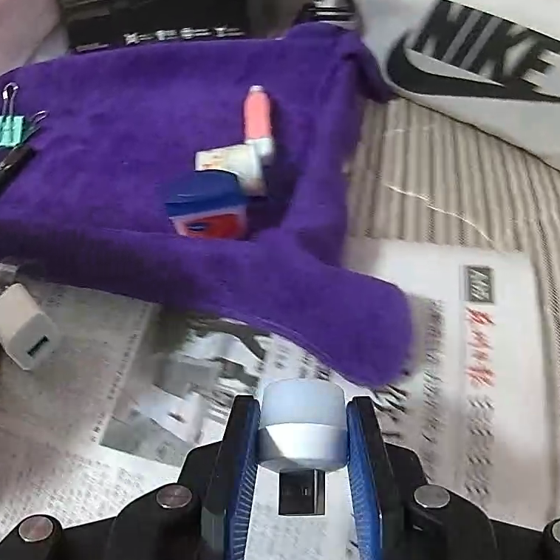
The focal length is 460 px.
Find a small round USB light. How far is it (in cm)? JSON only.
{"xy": [301, 428], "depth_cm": 10.6}
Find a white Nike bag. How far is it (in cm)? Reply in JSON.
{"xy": [552, 36], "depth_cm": 18.8}
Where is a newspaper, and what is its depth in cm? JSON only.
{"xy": [117, 383], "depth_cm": 18.5}
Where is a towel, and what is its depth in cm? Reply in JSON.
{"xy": [146, 206], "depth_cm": 24.5}
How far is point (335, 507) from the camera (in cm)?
14.9
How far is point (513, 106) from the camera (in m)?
0.24
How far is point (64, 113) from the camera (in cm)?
32.7
